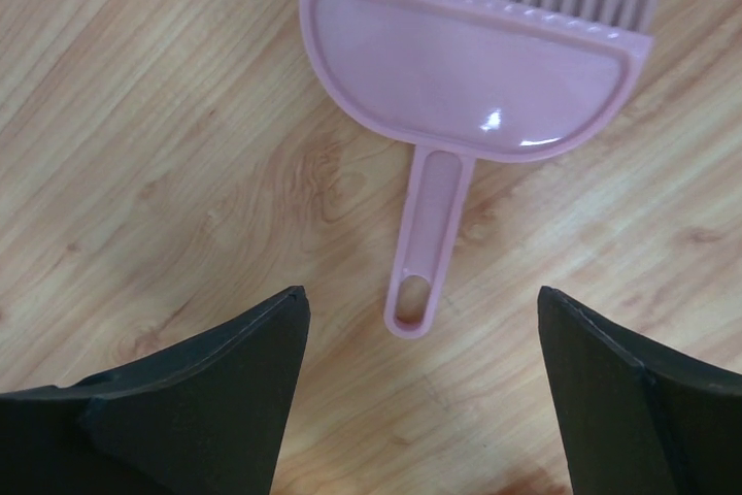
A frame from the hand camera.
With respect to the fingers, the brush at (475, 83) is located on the right.
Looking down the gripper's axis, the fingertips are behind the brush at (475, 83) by 65mm.
